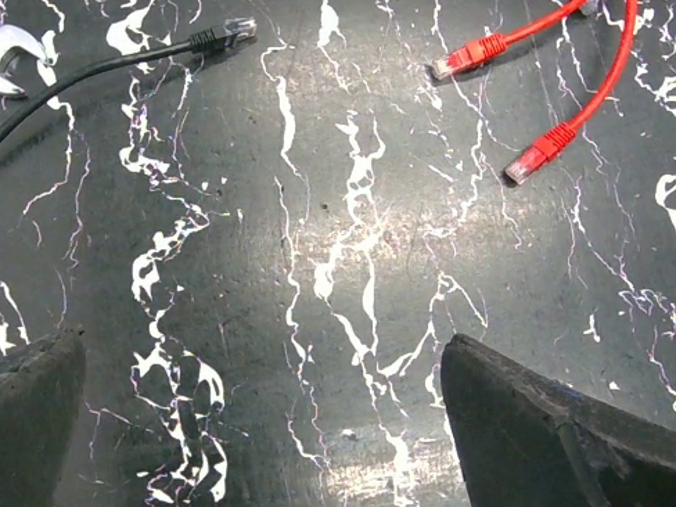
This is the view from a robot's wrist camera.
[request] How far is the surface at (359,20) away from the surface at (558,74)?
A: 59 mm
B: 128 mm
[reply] B
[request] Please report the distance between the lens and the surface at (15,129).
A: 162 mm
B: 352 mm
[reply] B
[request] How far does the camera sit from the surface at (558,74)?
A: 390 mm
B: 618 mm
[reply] A
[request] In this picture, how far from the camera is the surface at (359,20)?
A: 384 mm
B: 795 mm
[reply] A
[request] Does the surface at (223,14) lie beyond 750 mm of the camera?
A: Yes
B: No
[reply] B
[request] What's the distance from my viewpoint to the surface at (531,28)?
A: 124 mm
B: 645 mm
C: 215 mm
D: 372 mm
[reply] D
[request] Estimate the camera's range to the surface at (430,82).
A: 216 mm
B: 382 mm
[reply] B
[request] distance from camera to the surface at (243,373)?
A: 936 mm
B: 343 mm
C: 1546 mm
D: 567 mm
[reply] B
